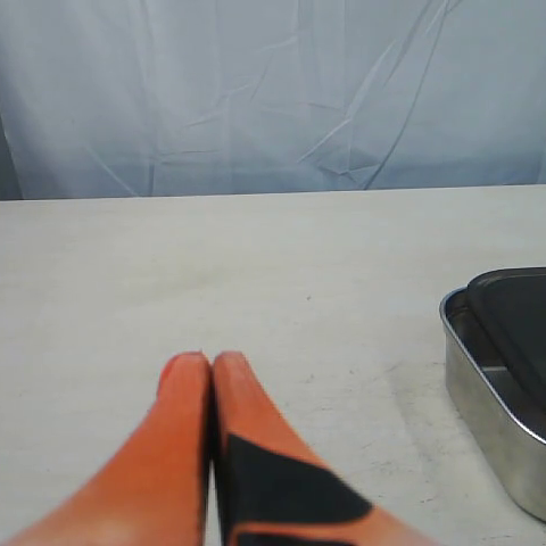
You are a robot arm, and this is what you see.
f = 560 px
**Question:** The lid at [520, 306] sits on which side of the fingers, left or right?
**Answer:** Right

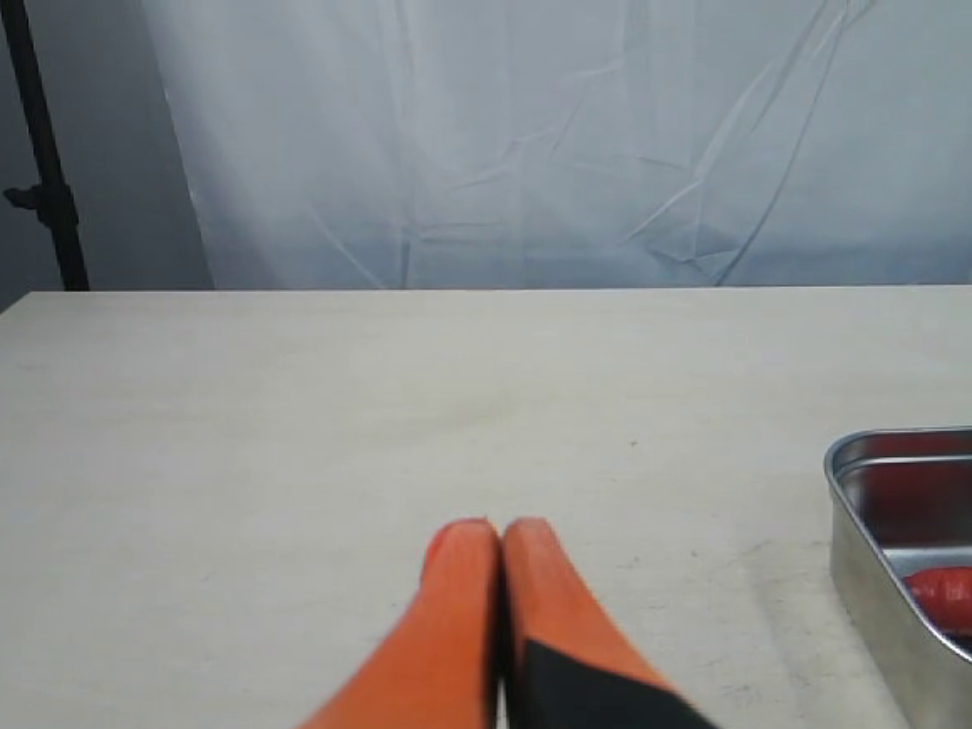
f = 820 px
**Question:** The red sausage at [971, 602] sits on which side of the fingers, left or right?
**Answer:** Right

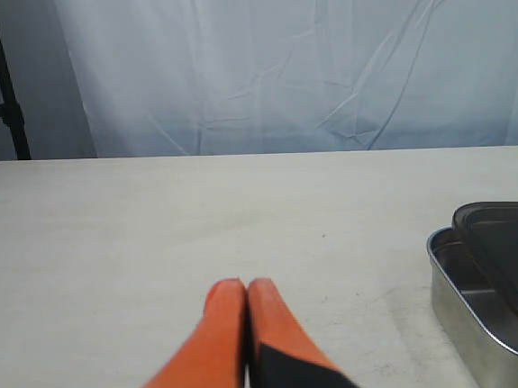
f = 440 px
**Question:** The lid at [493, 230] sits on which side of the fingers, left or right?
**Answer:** Right

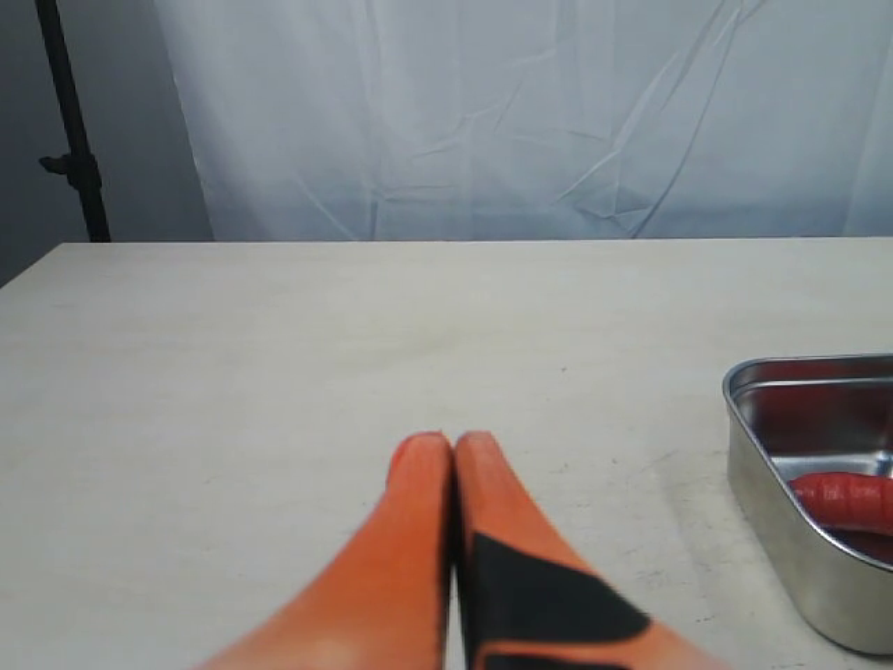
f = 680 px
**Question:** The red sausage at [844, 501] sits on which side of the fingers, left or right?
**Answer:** Right

